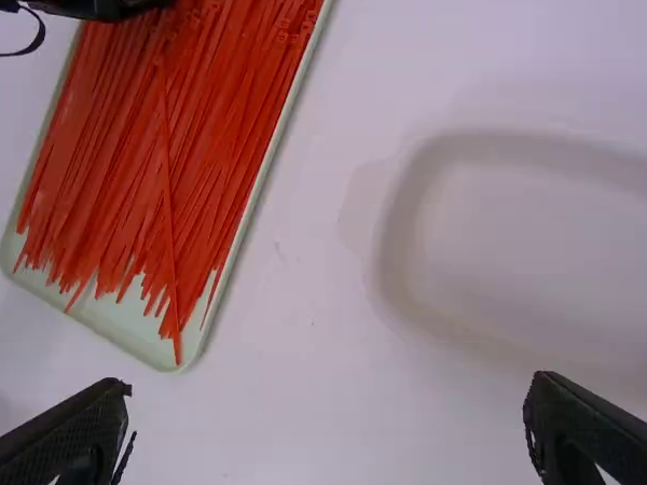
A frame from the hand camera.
Query: Tell me how much more distant pixel (366, 55) is than pixel (389, 210). Answer in mm. Tell me briefly.
Result: 59 millimeters farther.
Query: Tell me how much more distant pixel (176, 399) is than the dish at (540, 261). Answer in mm. Tell me briefly.
Result: 83 millimeters farther.
Query: Tell me how much more distant pixel (305, 80) is than pixel (446, 217). Answer in mm. Tell me briefly.
Result: 53 millimeters farther.
